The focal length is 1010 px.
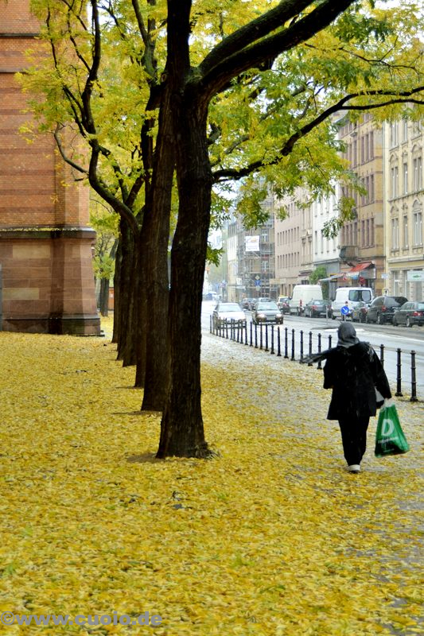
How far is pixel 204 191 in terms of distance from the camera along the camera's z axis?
34.5ft

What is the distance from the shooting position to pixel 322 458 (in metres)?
11.5

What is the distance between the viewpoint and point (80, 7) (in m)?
21.2

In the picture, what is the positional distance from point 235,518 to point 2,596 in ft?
9.11

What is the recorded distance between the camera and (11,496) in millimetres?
8828

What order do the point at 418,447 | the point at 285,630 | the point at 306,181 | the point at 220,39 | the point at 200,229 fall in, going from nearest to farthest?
the point at 285,630 → the point at 200,229 → the point at 418,447 → the point at 220,39 → the point at 306,181

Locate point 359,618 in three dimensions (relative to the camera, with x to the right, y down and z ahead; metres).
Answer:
(0.83, 1.69, 5.69)

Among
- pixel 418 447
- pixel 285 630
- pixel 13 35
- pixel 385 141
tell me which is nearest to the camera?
pixel 285 630

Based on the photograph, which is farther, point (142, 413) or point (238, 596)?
point (142, 413)

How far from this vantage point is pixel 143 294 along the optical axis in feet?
63.8

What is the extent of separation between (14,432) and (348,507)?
5.61 metres

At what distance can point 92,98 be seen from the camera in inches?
981

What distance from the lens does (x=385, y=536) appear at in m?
7.78

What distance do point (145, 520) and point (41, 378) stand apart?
13.3m

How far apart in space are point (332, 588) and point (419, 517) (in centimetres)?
242

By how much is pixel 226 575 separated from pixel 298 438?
666 cm

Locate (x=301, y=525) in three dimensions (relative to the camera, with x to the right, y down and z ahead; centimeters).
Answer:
(71, 164, 801)

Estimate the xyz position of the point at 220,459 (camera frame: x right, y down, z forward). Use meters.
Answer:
(0.09, 1.51, 10.80)

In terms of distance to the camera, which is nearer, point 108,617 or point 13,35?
point 108,617

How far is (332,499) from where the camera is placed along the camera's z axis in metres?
9.11

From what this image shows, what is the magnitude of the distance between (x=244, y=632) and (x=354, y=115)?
1497 centimetres

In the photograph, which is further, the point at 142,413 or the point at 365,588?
the point at 142,413

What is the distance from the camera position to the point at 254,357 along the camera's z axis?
30.6 meters
